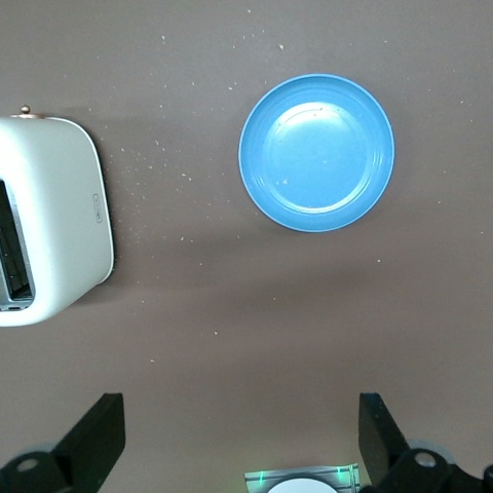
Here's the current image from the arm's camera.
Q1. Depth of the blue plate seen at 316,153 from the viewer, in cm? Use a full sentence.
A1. The distance between the lens and the blue plate seen at 316,153 is 52.5 centimetres.

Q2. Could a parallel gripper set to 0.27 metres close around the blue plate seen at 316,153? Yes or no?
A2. Yes

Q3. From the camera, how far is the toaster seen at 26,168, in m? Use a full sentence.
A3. Along the camera's viewing axis, the toaster seen at 26,168 is 0.392 metres out.

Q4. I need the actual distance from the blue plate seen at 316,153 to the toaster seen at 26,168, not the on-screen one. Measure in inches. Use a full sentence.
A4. The distance separating the blue plate seen at 316,153 and the toaster seen at 26,168 is roughly 13.2 inches.

